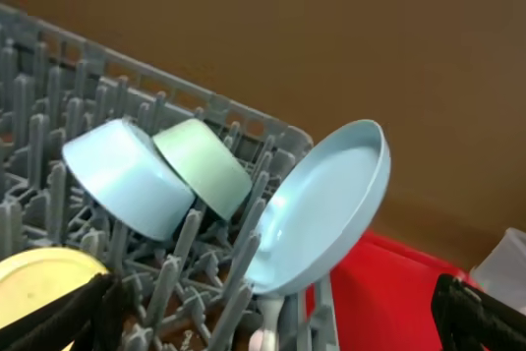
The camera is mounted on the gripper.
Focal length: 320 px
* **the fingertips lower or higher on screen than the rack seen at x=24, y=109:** lower
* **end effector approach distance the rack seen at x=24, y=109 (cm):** 24.9
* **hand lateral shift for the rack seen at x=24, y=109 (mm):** left by 262
